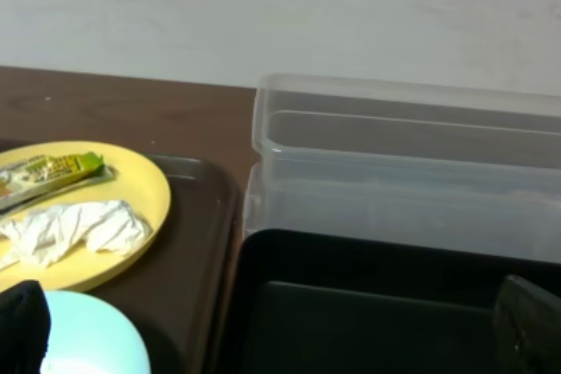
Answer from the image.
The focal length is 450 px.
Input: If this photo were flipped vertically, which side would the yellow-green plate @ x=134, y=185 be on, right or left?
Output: left
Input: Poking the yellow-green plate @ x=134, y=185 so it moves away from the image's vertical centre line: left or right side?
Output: right
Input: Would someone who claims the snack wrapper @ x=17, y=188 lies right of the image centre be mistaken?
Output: yes
